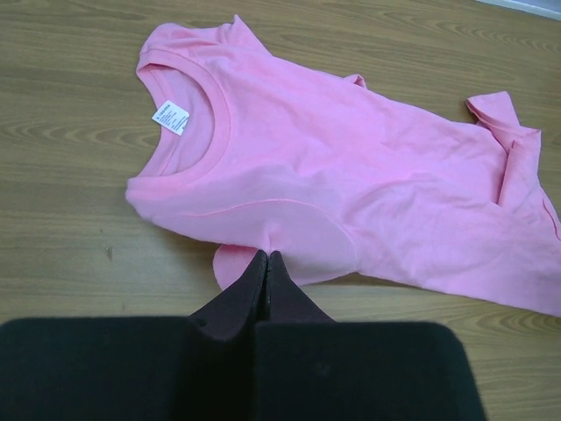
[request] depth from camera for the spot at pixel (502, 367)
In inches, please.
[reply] Roughly 16.8 in.
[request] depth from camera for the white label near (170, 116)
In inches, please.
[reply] Roughly 15.7 in.
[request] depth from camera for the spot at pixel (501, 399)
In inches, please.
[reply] Roughly 16.3 in.
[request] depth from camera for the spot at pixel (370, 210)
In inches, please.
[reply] Roughly 15.7 in.
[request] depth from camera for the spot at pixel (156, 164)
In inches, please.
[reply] Roughly 15.0 in.
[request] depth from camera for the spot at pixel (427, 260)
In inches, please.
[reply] Roughly 17.0 in.
